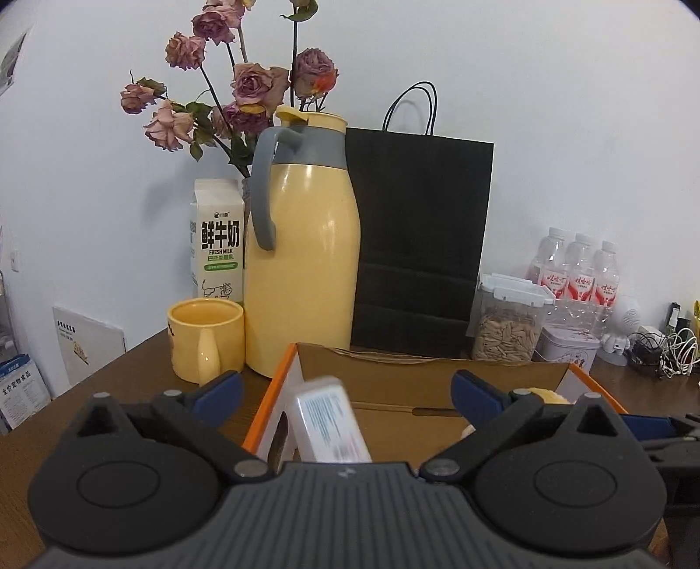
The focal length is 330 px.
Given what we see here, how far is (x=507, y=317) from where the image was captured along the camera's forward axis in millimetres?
437

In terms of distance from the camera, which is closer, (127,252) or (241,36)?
(241,36)

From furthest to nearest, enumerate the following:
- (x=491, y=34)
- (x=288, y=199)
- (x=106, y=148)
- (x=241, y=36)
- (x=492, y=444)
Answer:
(x=106, y=148) > (x=491, y=34) > (x=241, y=36) > (x=288, y=199) > (x=492, y=444)

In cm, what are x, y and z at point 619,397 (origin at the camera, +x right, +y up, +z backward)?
(42.7, -16.5, -36.1)

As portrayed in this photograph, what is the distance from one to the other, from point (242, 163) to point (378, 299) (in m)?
0.297

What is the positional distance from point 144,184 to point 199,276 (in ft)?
1.305

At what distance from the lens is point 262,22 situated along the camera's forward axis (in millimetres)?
488

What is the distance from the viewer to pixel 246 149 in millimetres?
454

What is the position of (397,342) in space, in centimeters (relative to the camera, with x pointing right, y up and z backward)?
(7.6, -7.7, -49.3)

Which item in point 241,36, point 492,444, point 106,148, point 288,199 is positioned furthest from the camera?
point 106,148

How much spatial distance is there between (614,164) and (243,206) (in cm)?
69.2

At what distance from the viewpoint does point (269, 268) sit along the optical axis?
1.127 feet

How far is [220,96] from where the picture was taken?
0.547 m

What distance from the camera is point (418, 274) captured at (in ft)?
1.529

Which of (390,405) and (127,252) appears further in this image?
(127,252)

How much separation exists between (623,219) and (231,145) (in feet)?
2.424

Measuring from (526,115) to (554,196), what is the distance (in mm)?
158

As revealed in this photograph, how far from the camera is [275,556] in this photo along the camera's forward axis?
36 mm

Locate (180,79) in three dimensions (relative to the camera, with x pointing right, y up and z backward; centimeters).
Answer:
(-37.8, 47.9, -54.9)

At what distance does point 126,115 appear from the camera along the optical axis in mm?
592

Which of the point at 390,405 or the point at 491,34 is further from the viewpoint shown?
the point at 491,34

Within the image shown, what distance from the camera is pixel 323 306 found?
1.198 feet

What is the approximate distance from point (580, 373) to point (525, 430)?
0.314 metres
